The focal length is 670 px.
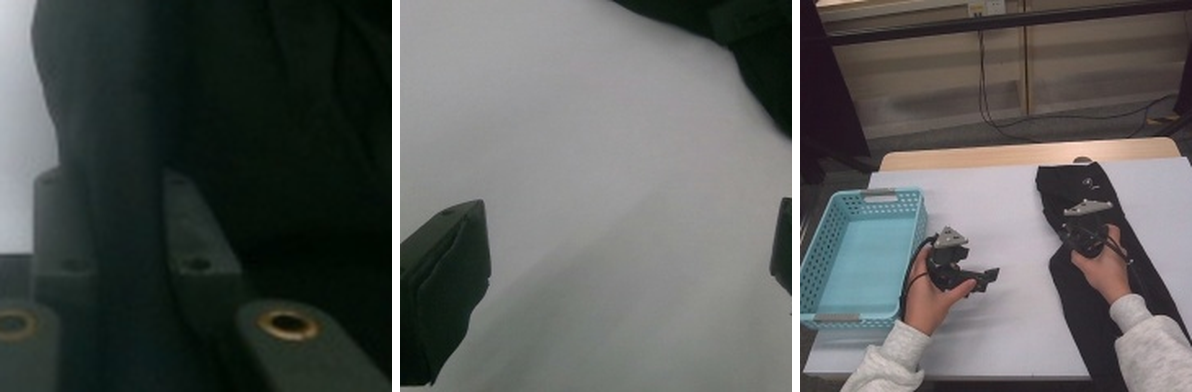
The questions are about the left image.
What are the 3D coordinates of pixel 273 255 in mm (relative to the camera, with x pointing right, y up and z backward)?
(16, -13, -150)

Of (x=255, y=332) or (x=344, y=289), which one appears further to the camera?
(x=344, y=289)

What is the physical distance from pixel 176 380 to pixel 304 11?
12.9 centimetres

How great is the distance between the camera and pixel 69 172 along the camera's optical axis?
0.101 metres

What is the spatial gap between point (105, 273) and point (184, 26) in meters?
0.096

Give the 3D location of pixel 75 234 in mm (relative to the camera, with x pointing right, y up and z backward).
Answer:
(-15, -5, -84)

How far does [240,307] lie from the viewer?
0.079 m

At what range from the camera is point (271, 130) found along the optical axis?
16.1cm

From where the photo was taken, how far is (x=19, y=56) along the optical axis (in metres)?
0.136

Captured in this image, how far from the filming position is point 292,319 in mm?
75

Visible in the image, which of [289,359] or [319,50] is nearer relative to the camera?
[289,359]

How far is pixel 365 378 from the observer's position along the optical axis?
0.220ft

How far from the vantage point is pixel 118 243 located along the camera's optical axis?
84 mm

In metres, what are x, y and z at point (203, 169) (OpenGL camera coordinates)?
(0.001, 0.006, -0.152)

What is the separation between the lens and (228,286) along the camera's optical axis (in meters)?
0.080

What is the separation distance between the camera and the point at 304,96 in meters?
0.171

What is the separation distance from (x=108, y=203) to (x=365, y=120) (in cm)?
10.1

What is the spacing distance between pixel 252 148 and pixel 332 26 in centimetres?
4.8

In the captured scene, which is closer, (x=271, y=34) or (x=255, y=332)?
(x=255, y=332)

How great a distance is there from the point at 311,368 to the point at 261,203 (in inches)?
3.34
